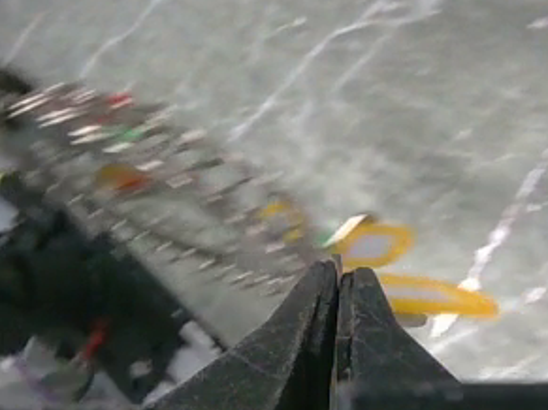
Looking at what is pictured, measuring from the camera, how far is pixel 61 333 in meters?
0.56

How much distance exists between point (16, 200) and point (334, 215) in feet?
0.96

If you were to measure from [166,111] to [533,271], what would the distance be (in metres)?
0.30

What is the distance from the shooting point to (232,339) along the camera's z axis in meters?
0.51

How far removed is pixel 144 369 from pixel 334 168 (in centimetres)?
21.0

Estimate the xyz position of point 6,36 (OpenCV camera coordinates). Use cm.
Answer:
(-23.4, -15.0, 68.4)

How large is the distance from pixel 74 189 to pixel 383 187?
227mm

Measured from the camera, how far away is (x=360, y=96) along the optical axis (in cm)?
46.1

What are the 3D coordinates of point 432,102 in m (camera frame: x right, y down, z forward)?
(0.094, -0.061, 0.430)

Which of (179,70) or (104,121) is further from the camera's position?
(179,70)

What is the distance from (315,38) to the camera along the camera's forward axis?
1.586 ft

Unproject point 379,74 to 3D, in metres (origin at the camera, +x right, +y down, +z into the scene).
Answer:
(0.066, -0.081, 0.453)

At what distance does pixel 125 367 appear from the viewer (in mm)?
565

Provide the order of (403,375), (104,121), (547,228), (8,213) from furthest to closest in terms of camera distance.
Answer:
(8,213)
(547,228)
(104,121)
(403,375)

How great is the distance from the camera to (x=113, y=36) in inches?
23.62

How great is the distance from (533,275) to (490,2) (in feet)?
0.52

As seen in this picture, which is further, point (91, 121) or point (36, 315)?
point (36, 315)

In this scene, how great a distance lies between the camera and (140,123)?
0.24m

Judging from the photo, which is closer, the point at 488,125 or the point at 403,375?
the point at 403,375

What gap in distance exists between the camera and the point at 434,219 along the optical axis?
0.43 m

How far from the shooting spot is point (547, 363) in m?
0.38

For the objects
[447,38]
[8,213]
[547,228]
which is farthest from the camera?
[8,213]

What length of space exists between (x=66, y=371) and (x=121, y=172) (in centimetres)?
39.0
